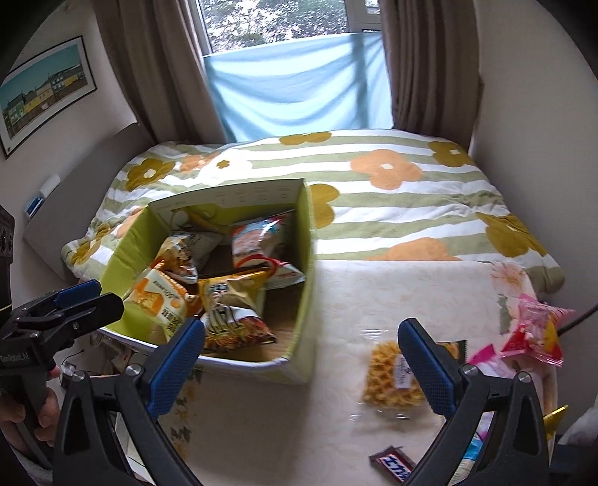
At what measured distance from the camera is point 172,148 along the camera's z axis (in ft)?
3.43

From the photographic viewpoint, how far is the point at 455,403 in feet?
0.17

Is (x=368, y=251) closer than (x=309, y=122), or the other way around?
(x=368, y=251)

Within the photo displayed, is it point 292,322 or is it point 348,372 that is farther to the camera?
point 292,322

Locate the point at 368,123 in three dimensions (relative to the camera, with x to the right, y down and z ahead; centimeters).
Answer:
(39.6, -74.7, 111.1)

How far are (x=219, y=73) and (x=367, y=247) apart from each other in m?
1.23

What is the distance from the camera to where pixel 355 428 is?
18.4 cm

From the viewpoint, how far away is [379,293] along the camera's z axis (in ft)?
0.92

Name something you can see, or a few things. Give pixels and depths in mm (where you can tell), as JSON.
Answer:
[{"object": "small chocolate bar", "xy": [392, 462]}, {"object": "glossy pink bag", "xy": [534, 329]}, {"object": "window", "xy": [283, 22]}, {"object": "tablecloth", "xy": [373, 299], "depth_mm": 277}]

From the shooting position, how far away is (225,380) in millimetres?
235

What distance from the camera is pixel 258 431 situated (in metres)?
0.20

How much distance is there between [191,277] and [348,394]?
0.24 meters

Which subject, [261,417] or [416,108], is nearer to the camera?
[261,417]

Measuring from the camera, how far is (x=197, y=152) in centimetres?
105.7

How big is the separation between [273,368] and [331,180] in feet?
2.21

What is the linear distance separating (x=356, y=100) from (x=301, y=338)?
1.28 m

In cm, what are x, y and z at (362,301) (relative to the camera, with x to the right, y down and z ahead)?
(8.0, 5.8, 27.7)

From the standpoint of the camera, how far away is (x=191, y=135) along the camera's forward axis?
1.18 meters
